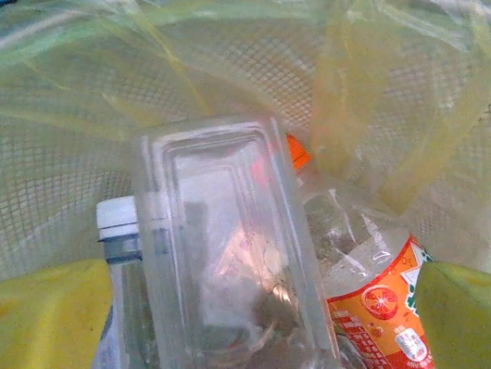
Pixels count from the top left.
Input: The orange-labelled bottle located at (x=377, y=295) sideways from the fingers: how far?
Output: right 4.7 centimetres
Input: how far do the fingers have to go forward to get to the orange-labelled bottle located at (x=377, y=295)
Output: ~3.7 centimetres
Input: wrist camera vertical offset from the tool axis to the orange-labelled bottle located at (x=377, y=295)
Output: down 4.9 centimetres
